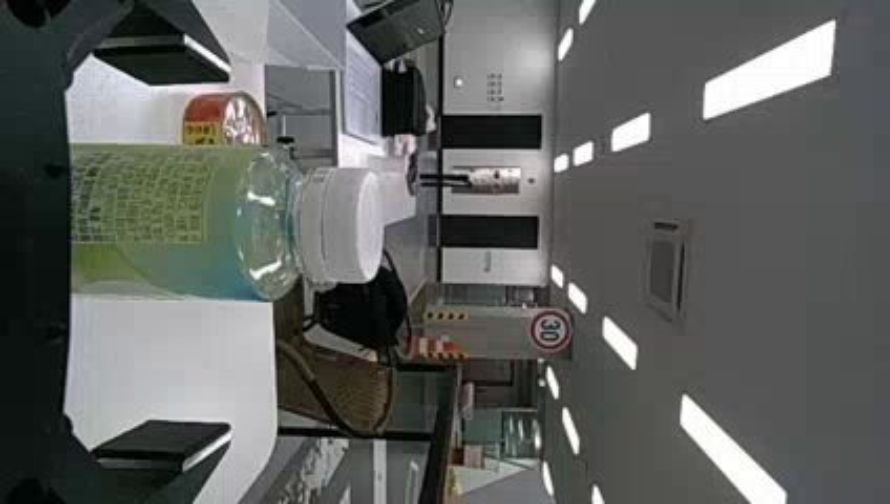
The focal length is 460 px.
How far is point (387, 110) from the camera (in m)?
1.40
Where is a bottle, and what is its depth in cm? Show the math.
Pixel: (204, 221)
Edge pixels: (225, 299), (228, 148)
Size in the image = √((228 - 225)² + (299 - 148)²) = 151 px
True size ≈ 4.9 cm
Depth = focal length × true size / size in the image = 460 × 4.9 / 151 = 14.9 cm
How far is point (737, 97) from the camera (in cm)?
283.0
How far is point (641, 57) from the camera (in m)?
4.32
